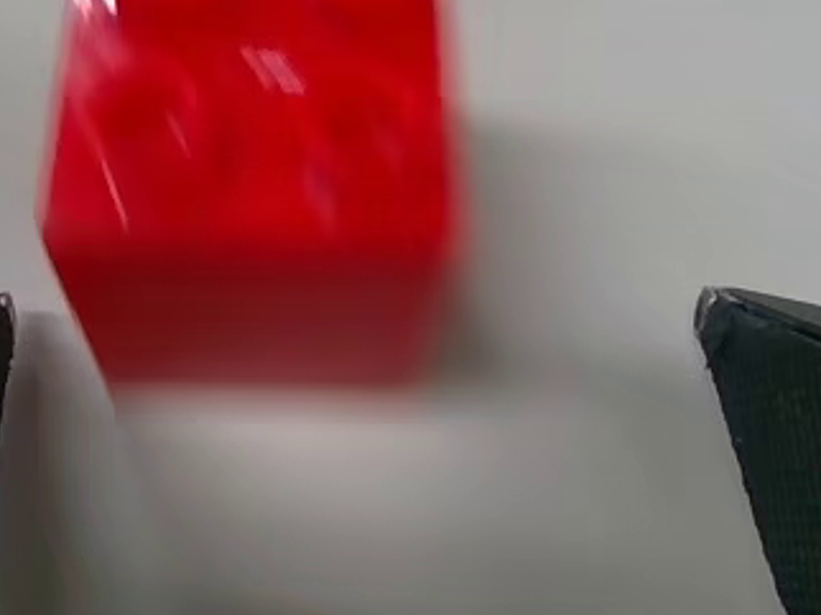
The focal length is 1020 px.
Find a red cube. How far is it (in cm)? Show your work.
Location: (258, 177)
Edge pixels: (52, 144), (453, 148)
Span in pixels = √((453 - 52)² + (148 - 144)²) = 401 px
Physical span ≈ 3.2 cm
Distance = focal length × physical span / span in pixels = 1020 × 3.2 / 401 = 8.1 cm
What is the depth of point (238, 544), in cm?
9.5
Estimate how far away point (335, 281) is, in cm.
8.2
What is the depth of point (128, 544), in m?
0.10
